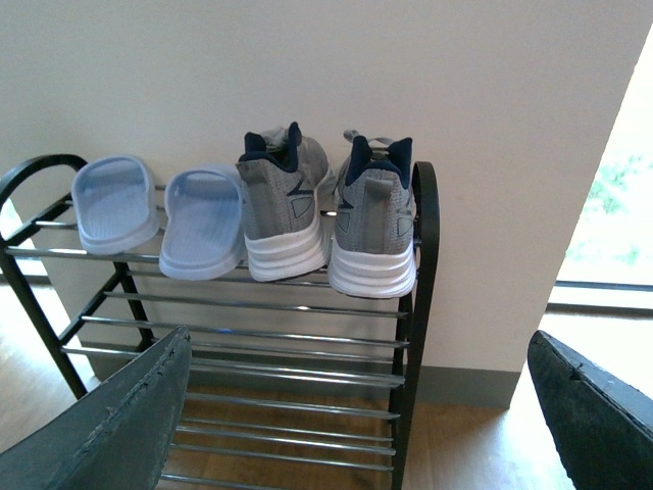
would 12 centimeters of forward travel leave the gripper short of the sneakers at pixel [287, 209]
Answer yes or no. yes
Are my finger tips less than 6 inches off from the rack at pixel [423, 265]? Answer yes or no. no
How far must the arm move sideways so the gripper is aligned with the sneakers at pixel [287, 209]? 0.046 meters to the left
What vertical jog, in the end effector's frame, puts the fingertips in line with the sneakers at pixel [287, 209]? 0.090 meters down
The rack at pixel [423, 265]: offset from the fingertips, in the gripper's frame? 0.081 meters to the right, 0.131 meters down and 0.243 meters forward
